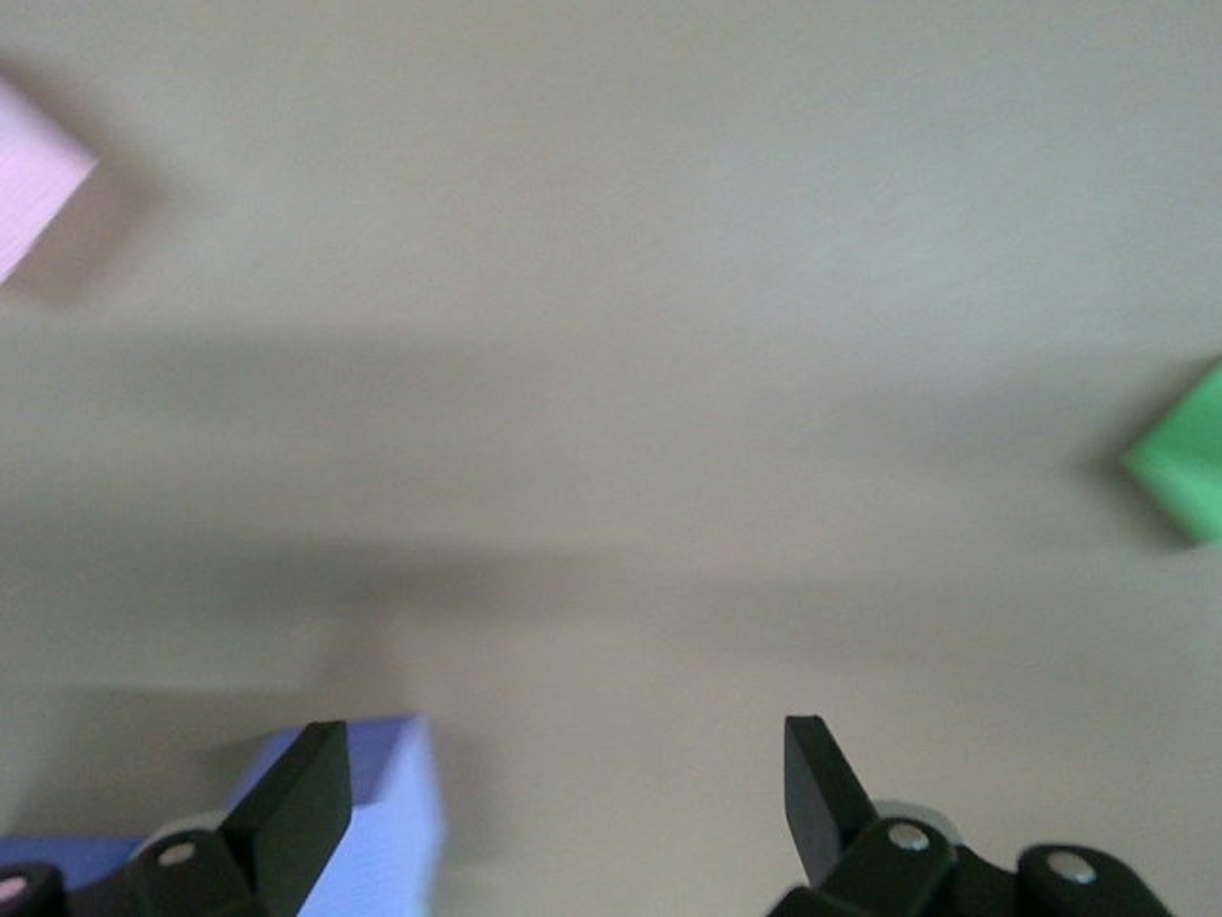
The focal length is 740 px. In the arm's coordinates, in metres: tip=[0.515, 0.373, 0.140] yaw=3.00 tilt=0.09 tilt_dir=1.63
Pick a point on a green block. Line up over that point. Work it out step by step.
Green block: pixel (1177, 459)
Going straight down, the gripper lands at: (579, 539)
Offset right in the picture ≈ 0.243 m
Offset up in the picture ≈ 0.031 m
Picture right, in the arm's axes = (cos(yaw), sin(yaw)) = (cos(3.00), sin(3.00)) = (-0.990, 0.141)
Picture up, in the arm's axes = (-sin(yaw), cos(yaw)) = (-0.141, -0.990)
Move = offset right · picture right + offset up · picture up = 0.243 · (-0.990, 0.141) + 0.031 · (-0.141, -0.990) = (-0.245, 0.004) m
Target = tip + move = (0.515, 0.373) + (-0.245, 0.004) = (0.270, 0.377) m
Length of the move = √((-0.245)² + 0.004²) = 0.245 m
Already lined up (within 0.02 m)? 0.245 ≥ 0.02, so no
